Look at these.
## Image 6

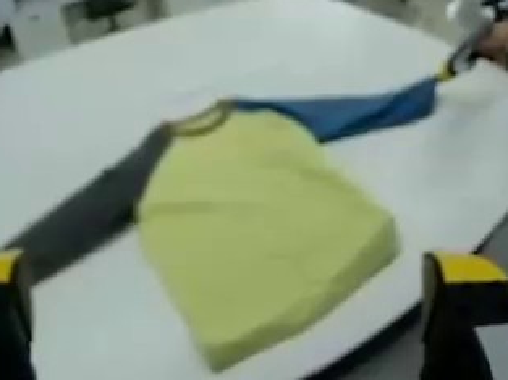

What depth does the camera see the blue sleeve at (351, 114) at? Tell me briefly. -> Looks like 23.3 inches.
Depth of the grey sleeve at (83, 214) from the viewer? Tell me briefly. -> The grey sleeve at (83, 214) sits about 18.1 inches away.
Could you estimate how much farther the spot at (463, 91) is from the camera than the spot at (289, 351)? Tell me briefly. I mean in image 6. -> Looks like 11.8 inches.
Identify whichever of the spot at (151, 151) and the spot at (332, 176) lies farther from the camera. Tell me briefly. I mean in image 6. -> That would be the spot at (151, 151).
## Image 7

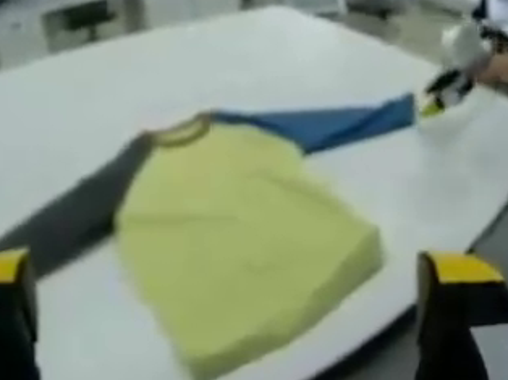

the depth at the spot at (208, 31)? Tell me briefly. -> It's roughly 42.3 inches from the lens.
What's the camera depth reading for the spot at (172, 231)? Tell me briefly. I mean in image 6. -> Depth: 17.0 inches.
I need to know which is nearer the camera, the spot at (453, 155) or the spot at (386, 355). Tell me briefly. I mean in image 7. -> Closer: the spot at (386, 355)
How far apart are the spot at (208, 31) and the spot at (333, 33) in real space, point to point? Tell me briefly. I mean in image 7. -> Somewhere around 17.0 inches.
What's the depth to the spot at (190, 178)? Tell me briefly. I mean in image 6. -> Roughly 19.9 inches.
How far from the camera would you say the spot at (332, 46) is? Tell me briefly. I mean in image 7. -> About 36.9 inches from the camera.
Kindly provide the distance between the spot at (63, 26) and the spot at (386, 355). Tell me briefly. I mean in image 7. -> I get 138.1 inches.
